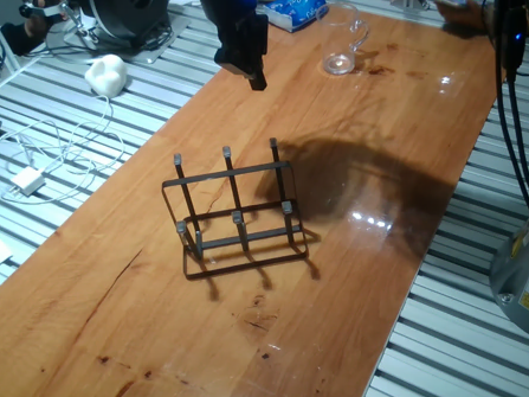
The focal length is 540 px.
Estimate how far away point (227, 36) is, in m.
0.744
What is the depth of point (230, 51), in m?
0.758
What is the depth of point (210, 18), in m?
0.743
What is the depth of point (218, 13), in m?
0.727
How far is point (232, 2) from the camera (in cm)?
71.8
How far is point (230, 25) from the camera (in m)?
0.743
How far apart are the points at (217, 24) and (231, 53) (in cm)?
4.3
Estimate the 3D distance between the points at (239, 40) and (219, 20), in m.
0.041
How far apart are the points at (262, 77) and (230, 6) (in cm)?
13.9
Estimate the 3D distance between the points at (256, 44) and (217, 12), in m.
0.086
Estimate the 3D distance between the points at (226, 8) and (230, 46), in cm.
5.4
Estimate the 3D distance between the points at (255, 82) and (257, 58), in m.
0.035
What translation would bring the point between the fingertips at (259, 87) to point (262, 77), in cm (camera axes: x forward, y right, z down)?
-1.0, 0.5, -1.3
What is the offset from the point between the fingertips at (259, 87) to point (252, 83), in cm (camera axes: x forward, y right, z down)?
-2.5, -0.8, 0.0
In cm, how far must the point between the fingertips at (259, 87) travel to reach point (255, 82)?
2.7
